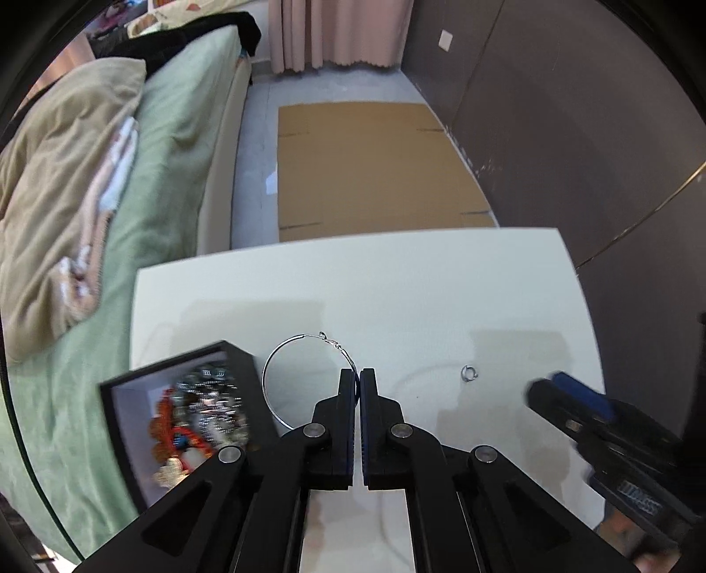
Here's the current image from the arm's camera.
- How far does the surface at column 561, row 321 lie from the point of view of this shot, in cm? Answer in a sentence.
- The estimated depth of the surface at column 561, row 321 from the camera is 20.6 cm.
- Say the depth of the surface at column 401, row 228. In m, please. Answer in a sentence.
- The range from the camera to the surface at column 401, row 228 is 0.743 m.
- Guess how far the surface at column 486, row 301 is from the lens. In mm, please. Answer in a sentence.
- The surface at column 486, row 301 appears at a camera distance of 207 mm.
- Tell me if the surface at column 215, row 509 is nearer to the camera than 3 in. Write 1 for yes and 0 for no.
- 1
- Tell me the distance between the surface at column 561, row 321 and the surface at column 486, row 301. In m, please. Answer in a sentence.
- The distance from the surface at column 561, row 321 to the surface at column 486, row 301 is 0.091 m.
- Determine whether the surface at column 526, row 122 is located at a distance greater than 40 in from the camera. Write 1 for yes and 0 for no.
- 0
